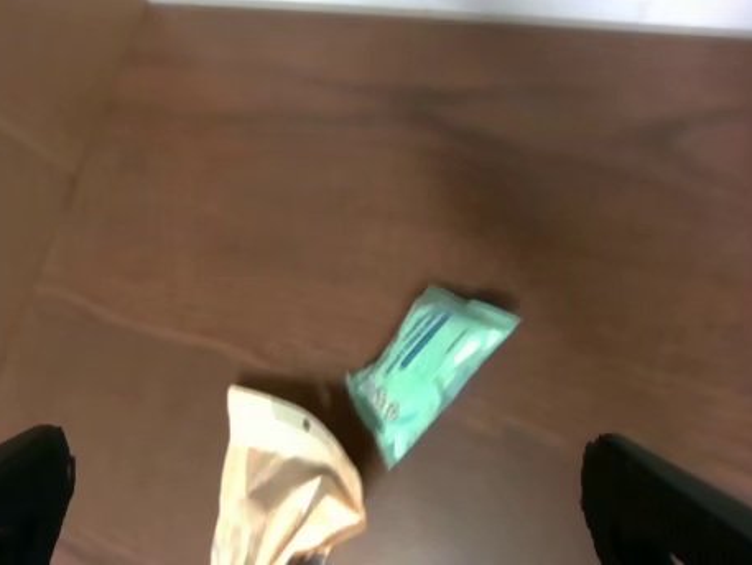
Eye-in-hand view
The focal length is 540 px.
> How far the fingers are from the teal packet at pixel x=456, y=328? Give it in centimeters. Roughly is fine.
29 cm
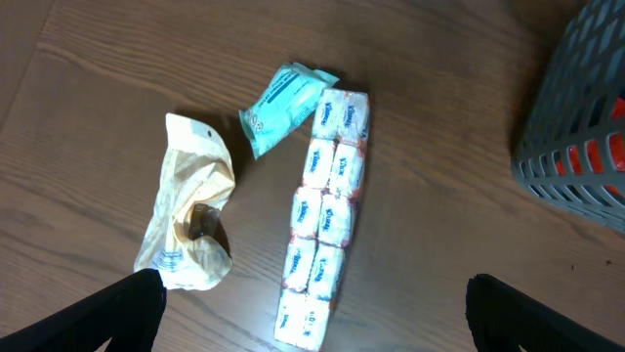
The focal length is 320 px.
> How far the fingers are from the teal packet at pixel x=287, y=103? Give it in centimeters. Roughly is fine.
30 cm
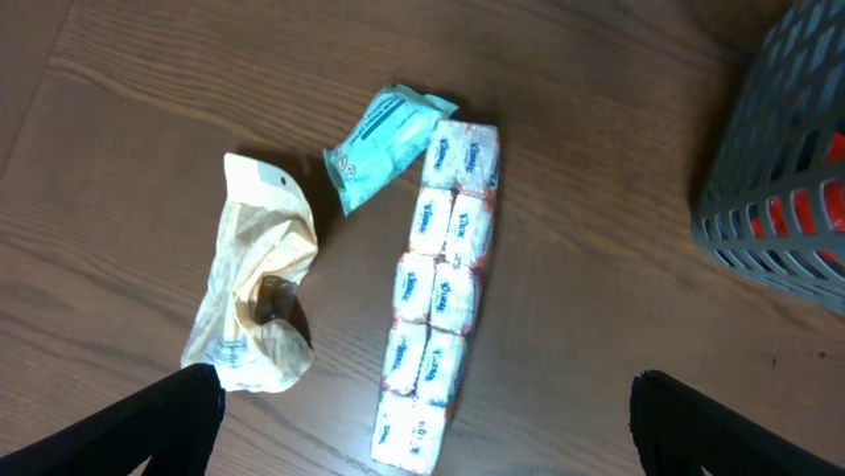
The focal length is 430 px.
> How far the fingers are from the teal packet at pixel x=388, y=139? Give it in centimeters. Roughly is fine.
30 cm
